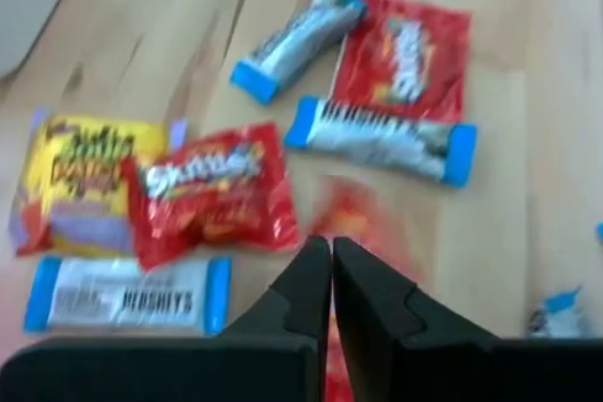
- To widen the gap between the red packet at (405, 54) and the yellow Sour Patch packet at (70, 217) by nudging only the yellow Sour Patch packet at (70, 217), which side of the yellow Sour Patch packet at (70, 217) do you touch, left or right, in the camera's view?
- right
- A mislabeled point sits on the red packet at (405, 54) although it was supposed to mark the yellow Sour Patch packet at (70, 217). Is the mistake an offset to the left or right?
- right
